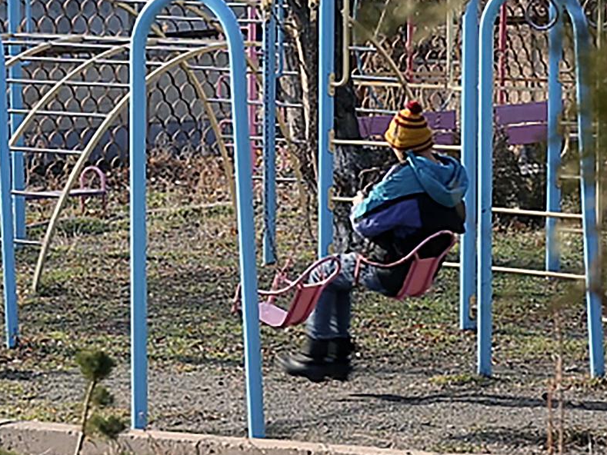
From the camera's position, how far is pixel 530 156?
24.9 metres

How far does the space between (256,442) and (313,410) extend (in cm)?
166

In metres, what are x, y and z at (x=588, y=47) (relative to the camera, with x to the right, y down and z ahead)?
(0.30, -0.19, 3.85)

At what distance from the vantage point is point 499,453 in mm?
11582

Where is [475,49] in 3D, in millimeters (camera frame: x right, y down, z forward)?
(685, -709, 14514)

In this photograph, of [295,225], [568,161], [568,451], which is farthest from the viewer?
[295,225]

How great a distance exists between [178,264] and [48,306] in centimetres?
274

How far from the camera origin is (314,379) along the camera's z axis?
14218 millimetres

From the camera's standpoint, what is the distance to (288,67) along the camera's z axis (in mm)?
23811

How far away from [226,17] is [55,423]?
150 cm

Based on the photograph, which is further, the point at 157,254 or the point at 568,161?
the point at 157,254

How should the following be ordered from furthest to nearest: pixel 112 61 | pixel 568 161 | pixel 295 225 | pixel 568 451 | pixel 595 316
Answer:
1. pixel 295 225
2. pixel 112 61
3. pixel 595 316
4. pixel 568 451
5. pixel 568 161

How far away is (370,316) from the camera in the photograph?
17.4 meters

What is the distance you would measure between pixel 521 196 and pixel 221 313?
609 cm

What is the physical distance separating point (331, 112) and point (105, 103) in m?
17.8

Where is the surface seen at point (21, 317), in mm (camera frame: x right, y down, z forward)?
(-1346, 428, 17400)

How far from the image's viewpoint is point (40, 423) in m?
12.3

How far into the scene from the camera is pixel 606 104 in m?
3.00

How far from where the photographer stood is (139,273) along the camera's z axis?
1209 cm

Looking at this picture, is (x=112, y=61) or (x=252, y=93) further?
(x=252, y=93)

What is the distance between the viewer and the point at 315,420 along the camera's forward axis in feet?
42.3

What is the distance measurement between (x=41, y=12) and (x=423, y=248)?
23.7m

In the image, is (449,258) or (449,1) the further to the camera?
(449,258)
